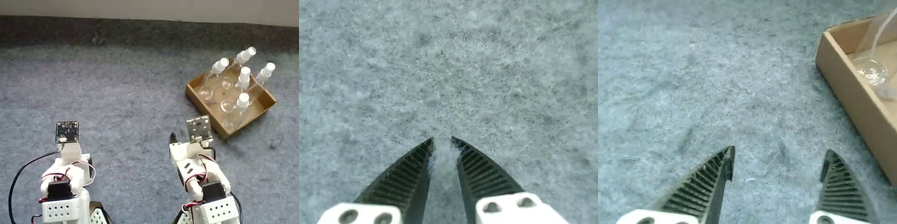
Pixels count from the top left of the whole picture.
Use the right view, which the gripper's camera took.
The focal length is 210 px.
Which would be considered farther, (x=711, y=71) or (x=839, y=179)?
(x=711, y=71)

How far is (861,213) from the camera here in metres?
0.082

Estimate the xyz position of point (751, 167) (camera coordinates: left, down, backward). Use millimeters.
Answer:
(2, 46, -174)

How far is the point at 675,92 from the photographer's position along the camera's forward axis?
211 mm

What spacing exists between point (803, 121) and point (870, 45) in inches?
4.53

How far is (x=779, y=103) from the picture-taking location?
7.96 inches

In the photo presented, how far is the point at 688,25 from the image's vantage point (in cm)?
25.9

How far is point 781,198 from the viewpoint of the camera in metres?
0.162

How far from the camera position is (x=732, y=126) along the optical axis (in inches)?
7.54

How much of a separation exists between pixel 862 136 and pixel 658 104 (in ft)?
0.618

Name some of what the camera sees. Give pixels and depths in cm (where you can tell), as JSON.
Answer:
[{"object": "box wall", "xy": [845, 91], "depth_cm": 18.3}, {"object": "clear bottle", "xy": [875, 70]}]

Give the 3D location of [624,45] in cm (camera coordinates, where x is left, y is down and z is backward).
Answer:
(14.8, -7.7, -24.4)

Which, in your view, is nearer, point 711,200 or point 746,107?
point 711,200

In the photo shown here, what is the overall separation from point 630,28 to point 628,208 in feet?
0.685

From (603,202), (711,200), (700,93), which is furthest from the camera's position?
(700,93)

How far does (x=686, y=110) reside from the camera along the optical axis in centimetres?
20.1

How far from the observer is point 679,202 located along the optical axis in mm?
79

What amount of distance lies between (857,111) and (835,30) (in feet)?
0.254
